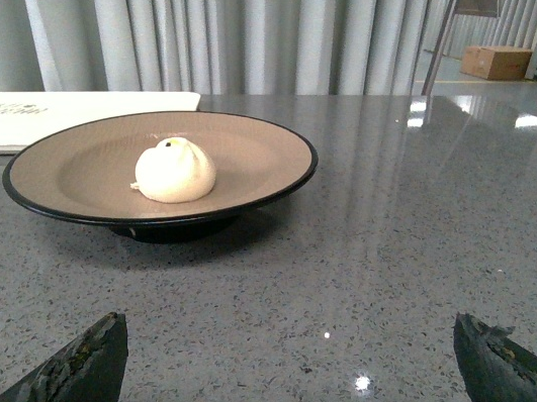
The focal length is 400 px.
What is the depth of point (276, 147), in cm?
33.4
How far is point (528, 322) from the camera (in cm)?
21.5
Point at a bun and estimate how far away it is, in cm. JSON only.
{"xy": [175, 170], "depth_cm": 26.9}
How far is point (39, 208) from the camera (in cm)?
22.4
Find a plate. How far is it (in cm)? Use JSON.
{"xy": [58, 170], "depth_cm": 30.0}
